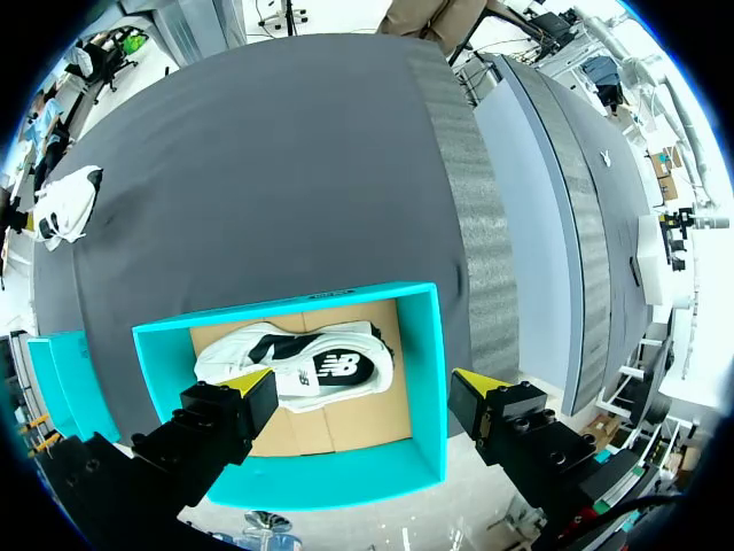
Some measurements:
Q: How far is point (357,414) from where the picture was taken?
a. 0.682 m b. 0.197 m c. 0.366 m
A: c. 0.366 m
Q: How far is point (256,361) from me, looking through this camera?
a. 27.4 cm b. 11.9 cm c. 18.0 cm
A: a. 27.4 cm
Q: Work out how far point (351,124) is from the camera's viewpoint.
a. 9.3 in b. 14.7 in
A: b. 14.7 in
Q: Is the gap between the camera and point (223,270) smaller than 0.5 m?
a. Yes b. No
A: a. Yes
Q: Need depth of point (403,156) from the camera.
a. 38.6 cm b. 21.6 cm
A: a. 38.6 cm
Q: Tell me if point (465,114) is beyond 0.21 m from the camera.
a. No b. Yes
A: b. Yes
